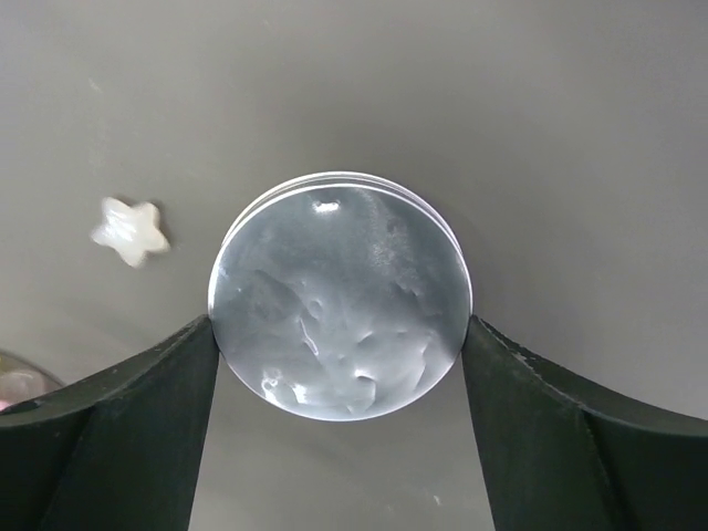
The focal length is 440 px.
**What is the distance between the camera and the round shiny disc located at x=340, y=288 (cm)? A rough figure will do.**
~13 centimeters

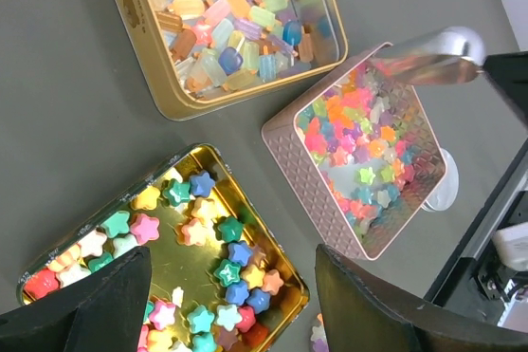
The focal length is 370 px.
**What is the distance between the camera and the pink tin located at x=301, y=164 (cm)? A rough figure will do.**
~35 centimeters

